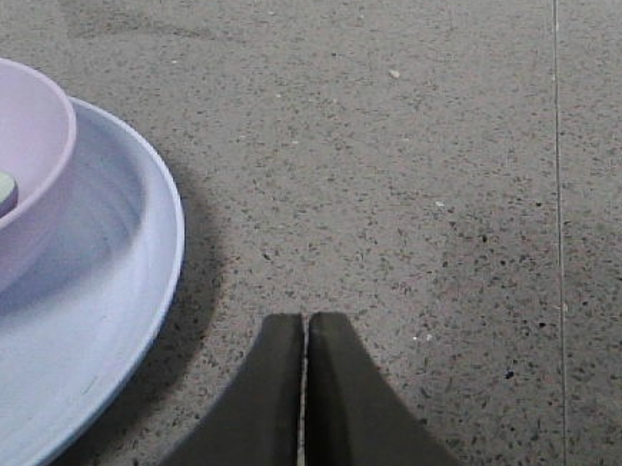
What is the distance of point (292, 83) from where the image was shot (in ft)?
1.280

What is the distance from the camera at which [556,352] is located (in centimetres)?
26.8

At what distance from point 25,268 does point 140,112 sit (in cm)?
13.9

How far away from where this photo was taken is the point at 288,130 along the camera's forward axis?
36.0 centimetres

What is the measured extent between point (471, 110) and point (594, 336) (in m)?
0.148

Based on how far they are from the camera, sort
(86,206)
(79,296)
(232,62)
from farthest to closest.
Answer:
(232,62) → (86,206) → (79,296)

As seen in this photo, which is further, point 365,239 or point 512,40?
point 512,40

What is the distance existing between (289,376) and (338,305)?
0.186m

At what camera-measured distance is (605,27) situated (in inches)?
17.42

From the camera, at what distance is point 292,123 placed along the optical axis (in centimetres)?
36.3

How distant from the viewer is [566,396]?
255 mm

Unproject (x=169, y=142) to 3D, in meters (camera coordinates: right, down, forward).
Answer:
(-0.070, -0.045, 0.350)

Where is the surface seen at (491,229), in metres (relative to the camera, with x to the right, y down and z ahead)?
(0.079, -0.002, 0.313)

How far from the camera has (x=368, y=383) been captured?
93 millimetres

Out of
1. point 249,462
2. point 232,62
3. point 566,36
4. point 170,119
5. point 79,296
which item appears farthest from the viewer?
point 566,36

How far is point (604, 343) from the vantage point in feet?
0.891

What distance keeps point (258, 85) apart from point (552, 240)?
0.582ft

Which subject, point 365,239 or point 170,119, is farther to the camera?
point 170,119

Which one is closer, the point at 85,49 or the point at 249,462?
the point at 249,462

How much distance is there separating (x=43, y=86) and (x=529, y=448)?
0.224 m

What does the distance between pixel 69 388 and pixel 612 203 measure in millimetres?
243

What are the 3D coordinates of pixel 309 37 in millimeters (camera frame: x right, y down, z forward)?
(-1, -119, 426)

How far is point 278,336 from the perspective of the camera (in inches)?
4.24
